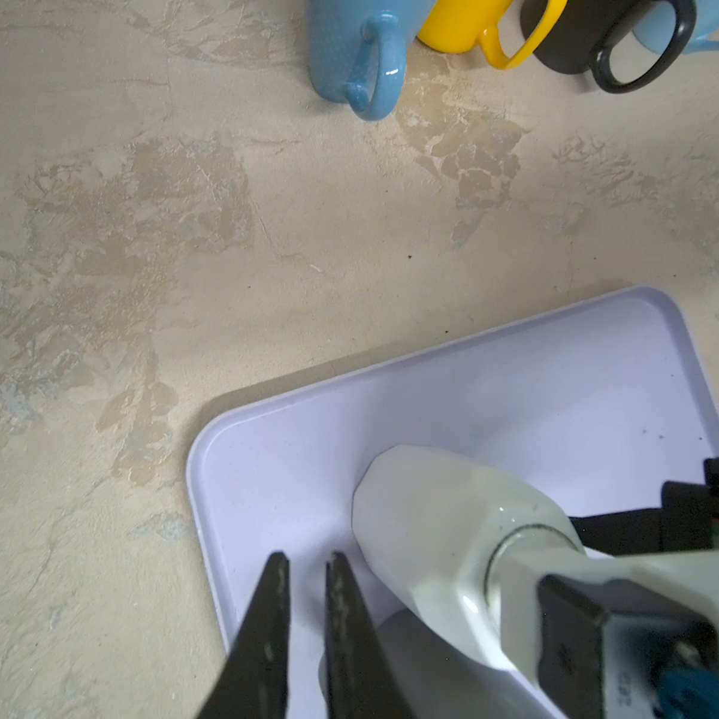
To move the lavender tray located at 572,398 farther from the middle of the picture, which way would it have to go, left or right? Answer in JSON.
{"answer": "right"}
From the camera's view, which way should the gripper move to reach the yellow cup located at 461,26: left or right? Answer in JSON.
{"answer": "right"}
Facing the camera, which way do I nudge the matt black mug located at 592,26 so it gets nearer the yellow cup located at 461,26, my left or right? Answer in JSON.
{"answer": "right"}
Which way should the matt black mug located at 592,26 slide to get farther from the centre of the photo, right or left? Answer in JSON.
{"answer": "right"}
